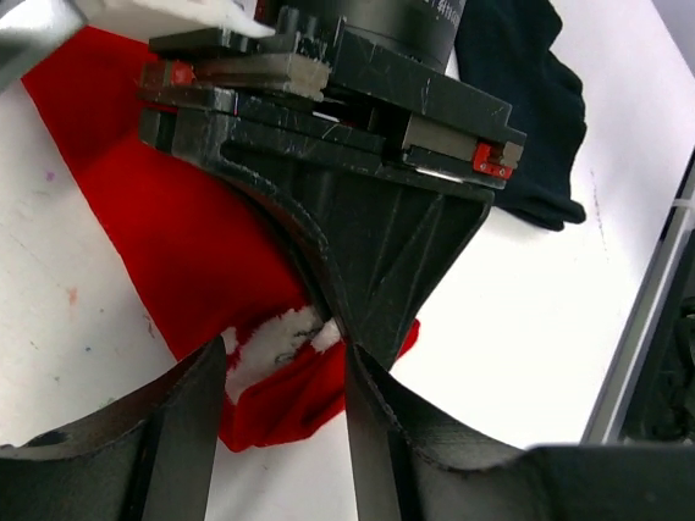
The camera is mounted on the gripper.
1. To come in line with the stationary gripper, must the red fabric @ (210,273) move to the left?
no
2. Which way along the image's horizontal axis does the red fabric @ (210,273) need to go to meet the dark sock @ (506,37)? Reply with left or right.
right
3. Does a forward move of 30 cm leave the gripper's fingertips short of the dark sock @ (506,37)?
no
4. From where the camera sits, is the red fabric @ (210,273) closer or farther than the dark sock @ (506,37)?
closer
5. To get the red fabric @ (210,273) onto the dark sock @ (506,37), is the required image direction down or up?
up
